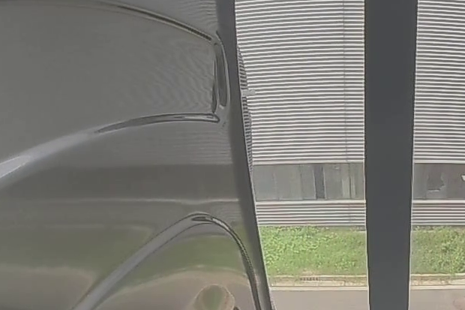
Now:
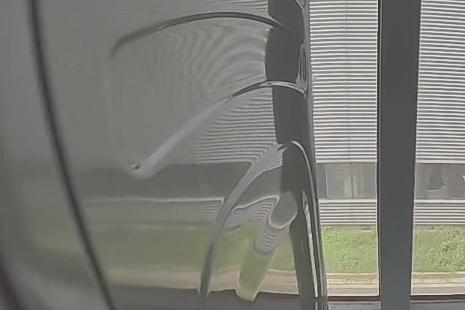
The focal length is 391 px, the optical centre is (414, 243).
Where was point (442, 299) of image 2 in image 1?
out of view
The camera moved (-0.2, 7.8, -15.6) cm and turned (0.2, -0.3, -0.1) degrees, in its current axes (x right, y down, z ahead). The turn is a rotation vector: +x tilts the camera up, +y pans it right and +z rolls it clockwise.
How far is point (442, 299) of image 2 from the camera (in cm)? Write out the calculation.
Same point in image 1: out of view, so can't triangulate
Estimated depth ≈ 103.0 cm
